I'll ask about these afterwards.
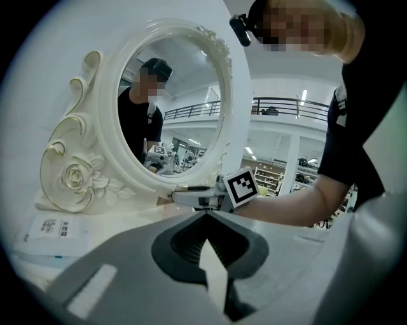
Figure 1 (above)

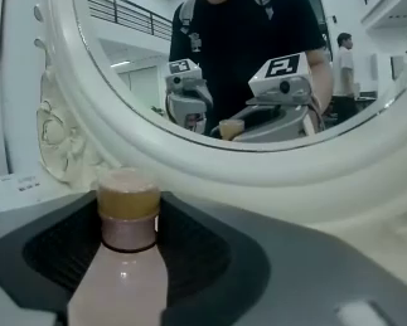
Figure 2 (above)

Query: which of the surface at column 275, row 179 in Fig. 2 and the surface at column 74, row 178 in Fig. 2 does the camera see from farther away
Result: surface at column 74, row 178 in Fig. 2
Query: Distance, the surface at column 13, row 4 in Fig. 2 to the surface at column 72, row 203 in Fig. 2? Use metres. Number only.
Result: 0.9
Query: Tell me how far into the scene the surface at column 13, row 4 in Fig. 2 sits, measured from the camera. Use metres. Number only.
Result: 0.3
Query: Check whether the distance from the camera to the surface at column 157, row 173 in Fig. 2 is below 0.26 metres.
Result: Yes.
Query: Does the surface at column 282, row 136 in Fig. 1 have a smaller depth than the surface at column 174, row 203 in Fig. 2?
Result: No.
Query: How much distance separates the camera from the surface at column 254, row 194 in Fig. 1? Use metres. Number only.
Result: 0.2
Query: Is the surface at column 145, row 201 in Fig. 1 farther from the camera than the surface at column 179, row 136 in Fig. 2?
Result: Yes.
